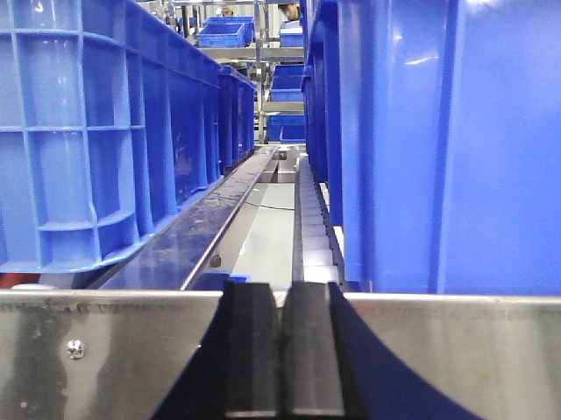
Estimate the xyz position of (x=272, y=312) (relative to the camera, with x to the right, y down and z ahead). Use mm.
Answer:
(-1, 25, 96)

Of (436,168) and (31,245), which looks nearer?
(436,168)

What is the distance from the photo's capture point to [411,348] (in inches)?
8.11

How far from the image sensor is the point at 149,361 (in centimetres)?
19.3

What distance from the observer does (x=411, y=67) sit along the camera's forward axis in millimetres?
187

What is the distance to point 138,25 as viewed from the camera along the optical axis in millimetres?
286

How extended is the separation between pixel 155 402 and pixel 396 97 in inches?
6.70

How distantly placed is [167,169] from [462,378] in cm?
26.4

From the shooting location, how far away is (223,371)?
79 mm

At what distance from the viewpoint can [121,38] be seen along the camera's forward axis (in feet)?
0.851

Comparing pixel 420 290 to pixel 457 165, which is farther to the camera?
pixel 420 290

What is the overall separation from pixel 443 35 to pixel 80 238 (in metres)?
0.218

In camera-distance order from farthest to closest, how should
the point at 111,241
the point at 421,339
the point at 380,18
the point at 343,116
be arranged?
1. the point at 111,241
2. the point at 343,116
3. the point at 421,339
4. the point at 380,18

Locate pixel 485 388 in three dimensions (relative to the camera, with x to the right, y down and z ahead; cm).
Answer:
(9.2, 8.5, 19.5)

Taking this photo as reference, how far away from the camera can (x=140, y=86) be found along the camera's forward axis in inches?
11.50

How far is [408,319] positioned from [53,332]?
0.168 m

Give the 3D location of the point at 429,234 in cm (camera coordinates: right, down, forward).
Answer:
(7.1, 1.7, 20.3)

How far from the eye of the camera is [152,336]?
198mm

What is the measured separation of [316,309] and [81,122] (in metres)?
0.195

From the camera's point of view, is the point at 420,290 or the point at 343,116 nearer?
the point at 420,290

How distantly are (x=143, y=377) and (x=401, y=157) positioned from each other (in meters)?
0.150

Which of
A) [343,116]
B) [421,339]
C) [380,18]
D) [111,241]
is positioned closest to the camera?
[380,18]

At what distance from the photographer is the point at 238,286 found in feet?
0.350
